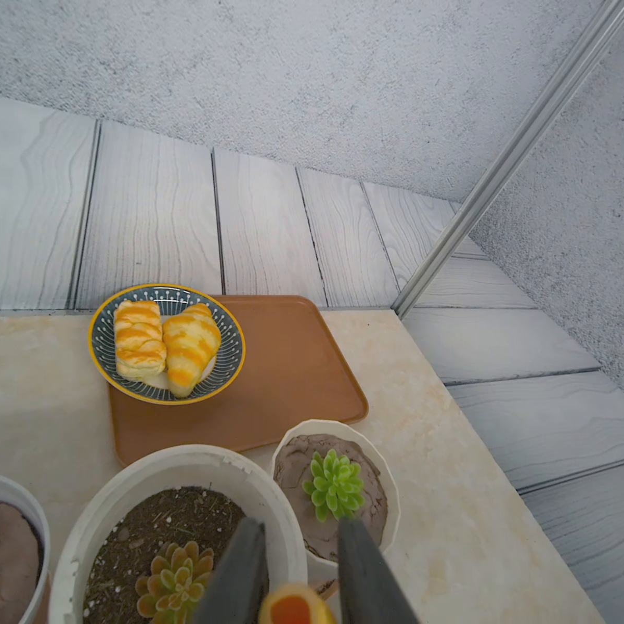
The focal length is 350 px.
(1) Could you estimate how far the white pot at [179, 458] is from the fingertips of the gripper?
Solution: 22 centimetres
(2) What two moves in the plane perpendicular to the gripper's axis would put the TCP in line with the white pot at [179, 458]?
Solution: left 9 centimetres, down 13 centimetres
